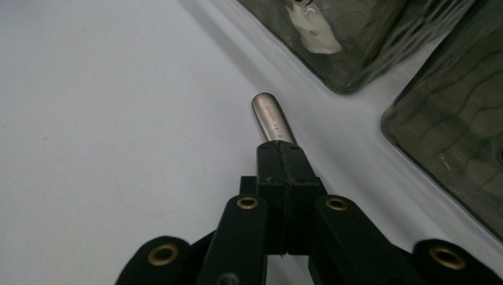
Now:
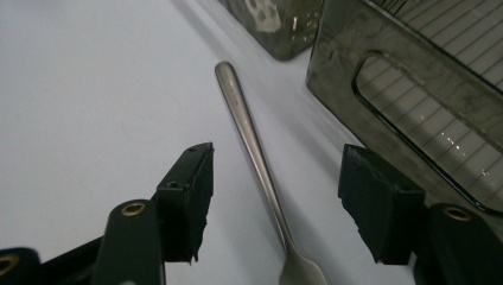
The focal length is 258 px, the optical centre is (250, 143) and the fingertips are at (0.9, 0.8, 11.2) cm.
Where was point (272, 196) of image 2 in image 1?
out of view
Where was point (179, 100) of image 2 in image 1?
[202, 147]
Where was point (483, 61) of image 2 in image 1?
out of view
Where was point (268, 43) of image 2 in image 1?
[324, 69]
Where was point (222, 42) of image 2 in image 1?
[257, 64]
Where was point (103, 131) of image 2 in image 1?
[88, 193]
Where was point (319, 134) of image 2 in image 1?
[410, 205]
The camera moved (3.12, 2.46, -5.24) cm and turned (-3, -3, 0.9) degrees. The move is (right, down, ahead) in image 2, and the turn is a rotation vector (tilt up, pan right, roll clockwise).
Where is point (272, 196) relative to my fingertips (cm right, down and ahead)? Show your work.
Match in image 1: out of view, so can't triangulate
Estimated depth: about 14.4 cm
Right of the camera = (x - centre x) * depth / focal length = (272 - 250) * 14.4 / 258 = 1.2 cm
Down from the camera = (y - centre y) * depth / focal length = (196 - 143) * 14.4 / 258 = 3.0 cm
From the fingertips = (right, down, depth) - fingertips = (1.2, 3.0, 14.4) - (0.9, 0.8, 11.2) = (0.3, 2.2, 3.2) cm
Is that point where the fingertips would close? no
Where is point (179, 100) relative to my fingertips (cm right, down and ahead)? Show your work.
Match in image 1: (202, 147)
Lens distortion: small
Without the rotation = (202, 147) rotated by (3, 3, -0.9) degrees = (216, 134)
Shift in x = 216 - 179 = 37 px
Pixels from centre = 216 - 250 = -34 px
Depth = (focal length * move right - pixels from centre * move ahead) / shift = (258 * 3.12 - (-34) * (-5.24)) / 37 = (804.96 - 178.16) / 37 = 626.8 / 37 = 16.9 cm
Right of the camera = (x - centre x) * depth / focal length = (179 - 250) * 16.9 / 258 = -4.7 cm
Down from the camera = (y - centre y) * depth / focal length = (100 - 143) * 16.9 / 258 = -2.8 cm
From the fingertips = (right, down, depth) - fingertips = (-4.7, -2.8, 16.9) - (0.9, 0.8, 11.2) = (-5.6, -3.6, 5.7) cm
Is that point where the fingertips would close? no
